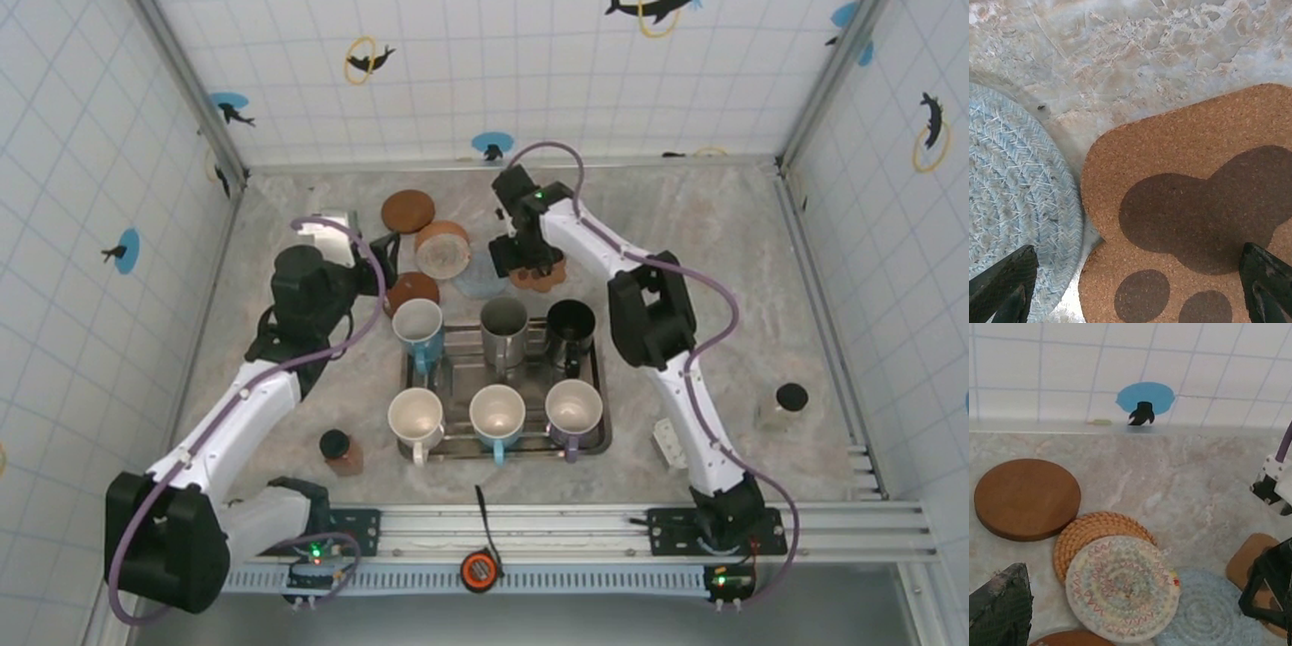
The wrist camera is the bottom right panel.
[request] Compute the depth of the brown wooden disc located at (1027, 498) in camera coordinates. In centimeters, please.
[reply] 40.6
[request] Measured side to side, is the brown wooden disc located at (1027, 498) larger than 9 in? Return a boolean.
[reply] false
